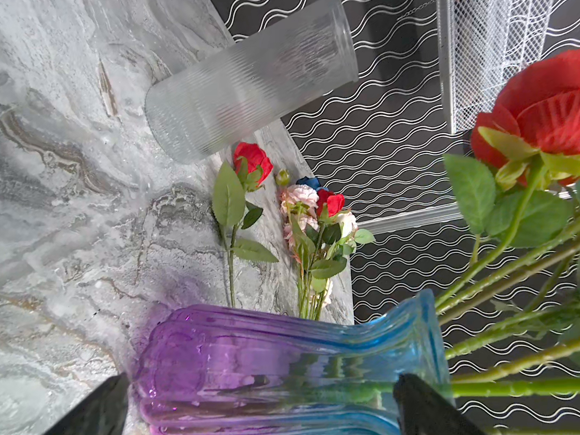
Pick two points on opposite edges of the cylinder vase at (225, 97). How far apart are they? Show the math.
True size ≈ 20.2 cm
Edges: (153, 137), (349, 31)
Size in the image = √((349 − 153)² + (137 − 31)²) = 223 px
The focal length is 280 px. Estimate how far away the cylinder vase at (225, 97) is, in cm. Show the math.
Distance from the camera = focal length × true size ÷ size in the image = 280 × 20.2 ÷ 223 = 25.4 cm
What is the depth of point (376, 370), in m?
0.157
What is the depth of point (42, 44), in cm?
21.5
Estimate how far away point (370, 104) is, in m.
0.633
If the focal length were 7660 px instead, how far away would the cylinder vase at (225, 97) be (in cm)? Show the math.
Distance from the camera = focal length × true size ÷ size in the image = 7660 × 20.2 ÷ 223 = 693.9 cm
